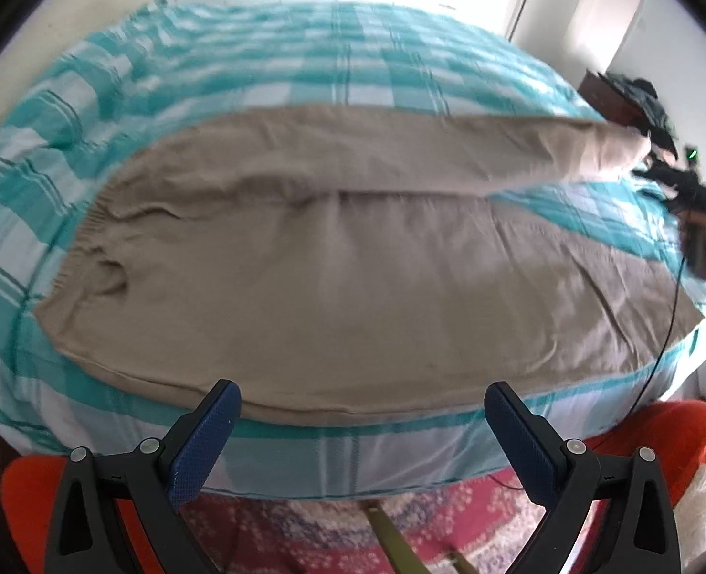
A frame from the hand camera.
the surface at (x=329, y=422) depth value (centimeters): 17.2
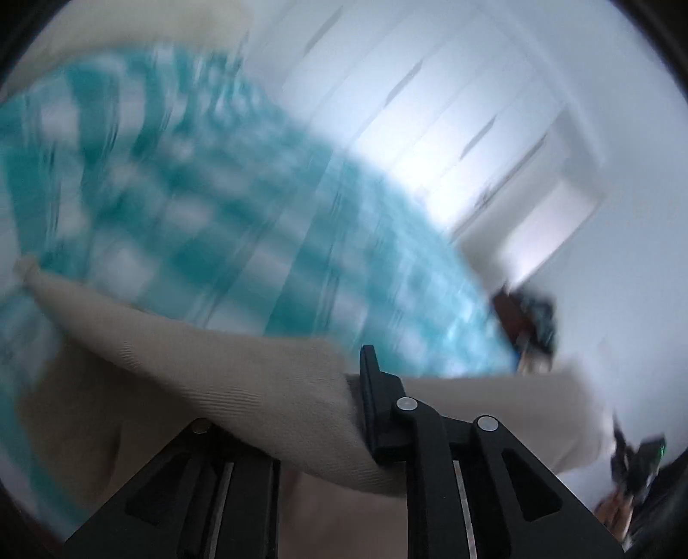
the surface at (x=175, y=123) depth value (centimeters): 46.2
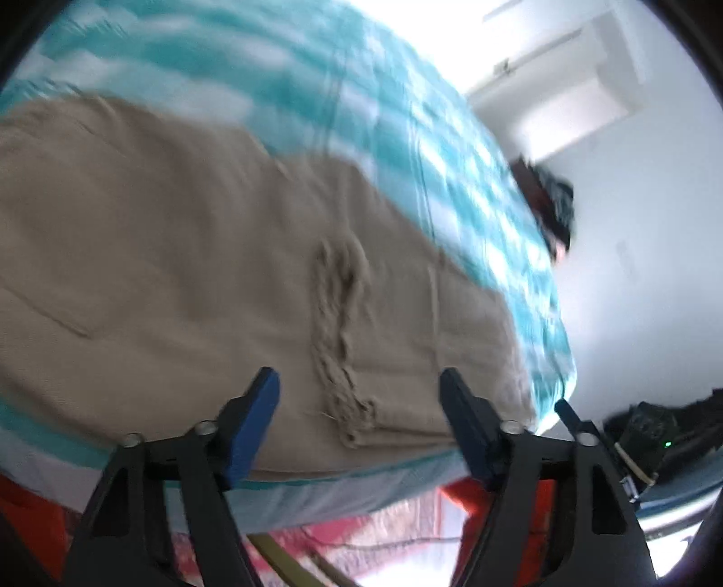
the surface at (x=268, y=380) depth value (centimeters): 9.7
